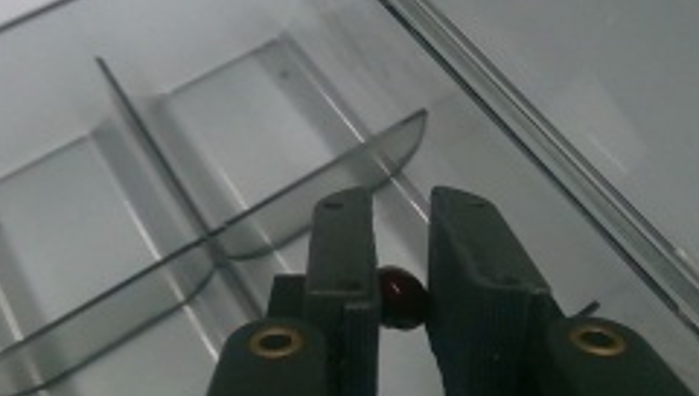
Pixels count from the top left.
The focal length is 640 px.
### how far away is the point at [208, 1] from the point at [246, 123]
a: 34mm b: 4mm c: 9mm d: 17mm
a

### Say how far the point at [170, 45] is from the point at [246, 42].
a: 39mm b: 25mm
b

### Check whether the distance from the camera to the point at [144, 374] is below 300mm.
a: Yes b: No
a

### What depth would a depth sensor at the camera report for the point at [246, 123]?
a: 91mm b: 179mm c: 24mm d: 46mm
b

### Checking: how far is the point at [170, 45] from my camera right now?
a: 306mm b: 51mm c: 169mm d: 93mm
c

